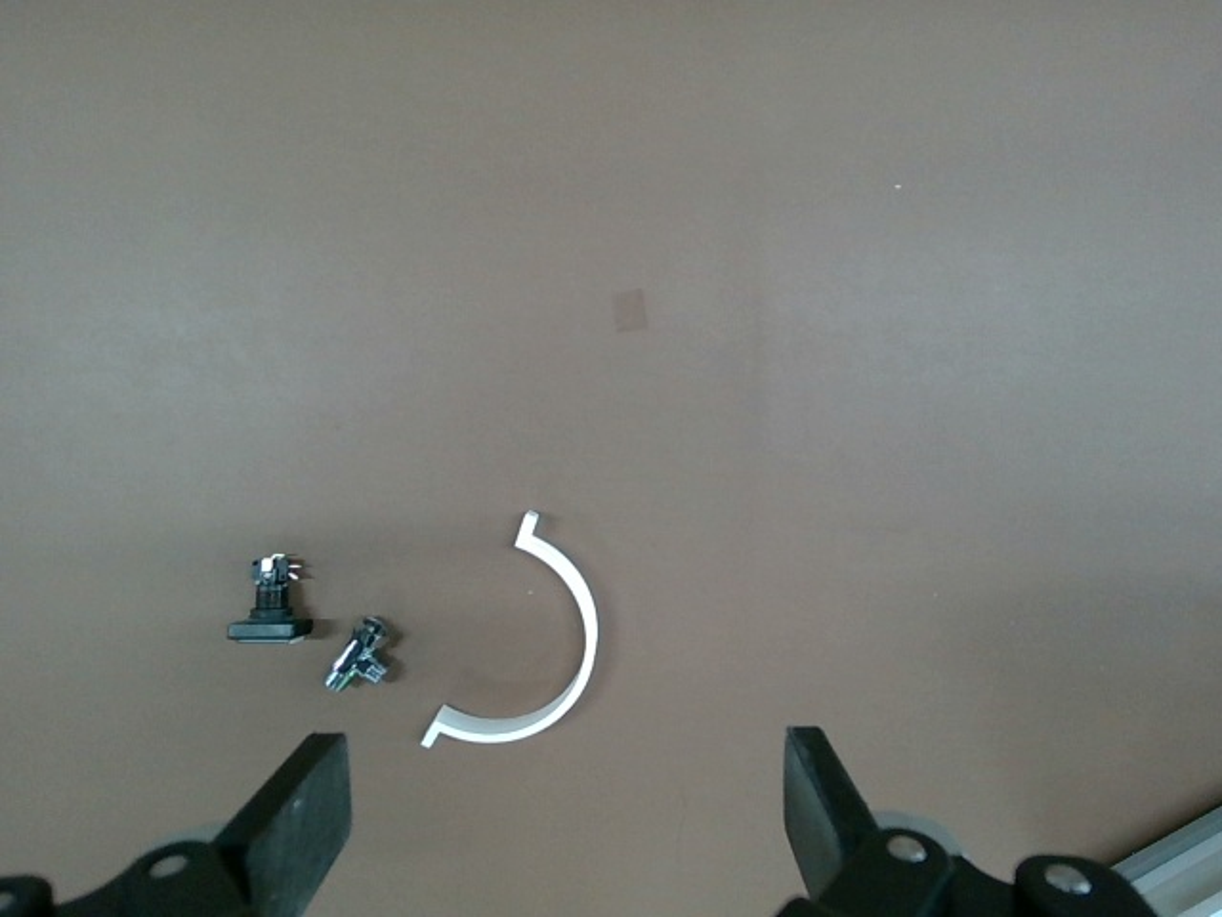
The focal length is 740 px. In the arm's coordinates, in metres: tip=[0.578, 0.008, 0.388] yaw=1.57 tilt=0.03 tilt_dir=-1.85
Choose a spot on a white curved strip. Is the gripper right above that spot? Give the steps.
White curved strip: at (589, 637)
Spot straight below the gripper: (617, 507)
Error right in the image ≈ -0.024 m
Error up in the image ≈ -0.096 m
Image right, in the arm's axes = (cos(yaw), sin(yaw)) = (cos(1.57), sin(1.57)) = (0.001, 1.000)
Image up, in the arm's axes = (-sin(yaw), cos(yaw)) = (-1.000, 0.001)
Move = error right × image right + error up × image up = -0.024 × (0.001, 1.000) + (-0.096) × (-1.000, 0.001) = (0.096, -0.024) m
Goal = tip + move = (0.578, 0.008) + (0.096, -0.024) = (0.674, -0.016) m
Distance to move = √(0.096² + (-0.024)²) = 0.099 m
Lined up (within 0.02 m)? 0.099 ≥ 0.02, so no
